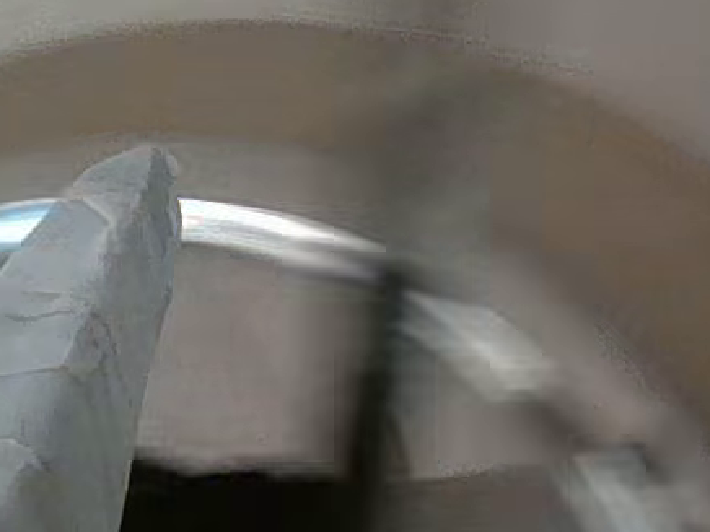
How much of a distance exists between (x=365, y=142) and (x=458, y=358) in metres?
0.046

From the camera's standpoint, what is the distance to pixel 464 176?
0.183 metres

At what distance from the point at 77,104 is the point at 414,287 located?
0.087 meters

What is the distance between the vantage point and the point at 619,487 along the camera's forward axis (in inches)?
6.02

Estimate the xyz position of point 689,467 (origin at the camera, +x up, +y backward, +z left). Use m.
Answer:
(-0.030, -0.150, -0.049)

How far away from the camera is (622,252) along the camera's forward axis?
168 mm

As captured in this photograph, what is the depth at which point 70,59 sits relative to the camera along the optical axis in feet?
0.748

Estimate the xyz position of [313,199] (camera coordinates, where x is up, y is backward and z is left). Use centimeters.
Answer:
(1.2, -19.1, 0.7)

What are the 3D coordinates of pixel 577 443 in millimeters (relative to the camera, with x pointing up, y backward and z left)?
(-27, -159, -34)

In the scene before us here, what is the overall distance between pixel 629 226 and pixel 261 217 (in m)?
0.066

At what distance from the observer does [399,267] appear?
0.587ft

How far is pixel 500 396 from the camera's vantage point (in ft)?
0.548

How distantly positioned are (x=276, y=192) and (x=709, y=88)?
80 millimetres

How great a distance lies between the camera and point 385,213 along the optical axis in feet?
0.607

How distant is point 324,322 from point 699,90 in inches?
3.03

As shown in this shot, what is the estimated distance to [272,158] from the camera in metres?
0.197

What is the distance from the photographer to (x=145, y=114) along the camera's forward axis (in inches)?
8.41

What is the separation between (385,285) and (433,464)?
31 millimetres
